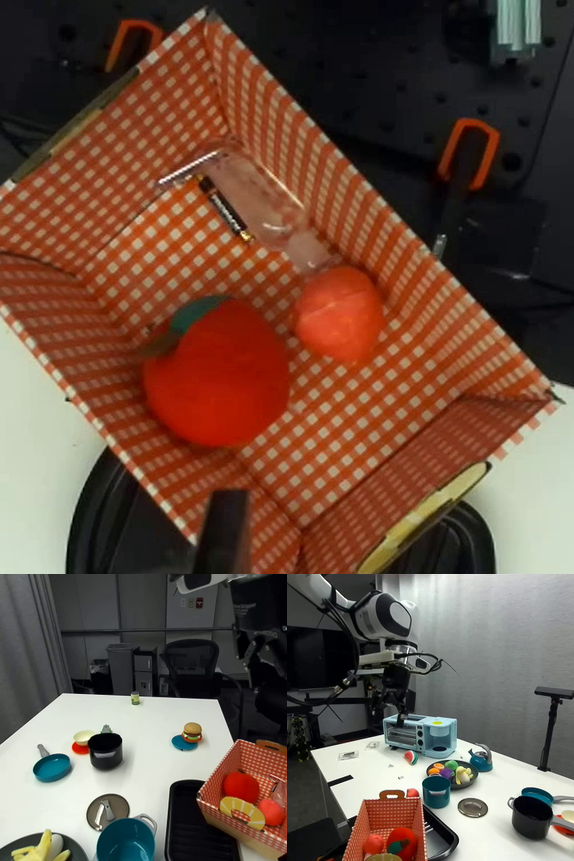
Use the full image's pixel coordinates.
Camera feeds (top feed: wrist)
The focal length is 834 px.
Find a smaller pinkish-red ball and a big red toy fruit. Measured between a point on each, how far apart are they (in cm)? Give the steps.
Smaller pinkish-red ball: at (340, 313), depth ≈ 44.8 cm
Big red toy fruit: at (221, 375), depth ≈ 42.9 cm
Offset across the image ≈ 7.1 cm
Depth offset = 44.8 - 42.9 = 1.9 cm
Distance = √(offset across the image² + depth offset²) = √(7.1² + 1.9²) = 7.3 cm
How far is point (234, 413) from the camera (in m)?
0.437
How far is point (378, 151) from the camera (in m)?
0.502
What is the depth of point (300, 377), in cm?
49.8
